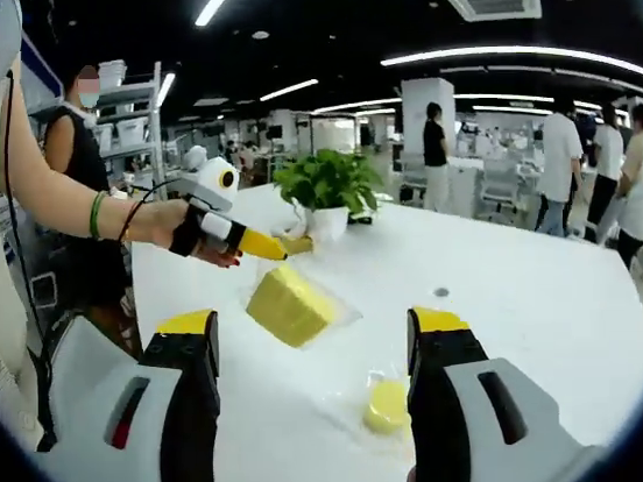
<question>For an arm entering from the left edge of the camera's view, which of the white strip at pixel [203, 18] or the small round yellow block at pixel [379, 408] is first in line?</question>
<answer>the white strip</answer>
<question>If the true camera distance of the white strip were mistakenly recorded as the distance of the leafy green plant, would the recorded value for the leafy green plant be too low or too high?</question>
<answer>too high</answer>
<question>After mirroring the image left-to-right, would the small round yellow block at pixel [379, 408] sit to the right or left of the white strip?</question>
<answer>left</answer>
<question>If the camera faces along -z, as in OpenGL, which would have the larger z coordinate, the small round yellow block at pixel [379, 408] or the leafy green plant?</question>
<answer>the small round yellow block</answer>
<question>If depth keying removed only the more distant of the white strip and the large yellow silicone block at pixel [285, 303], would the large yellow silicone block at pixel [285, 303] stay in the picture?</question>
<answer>yes</answer>
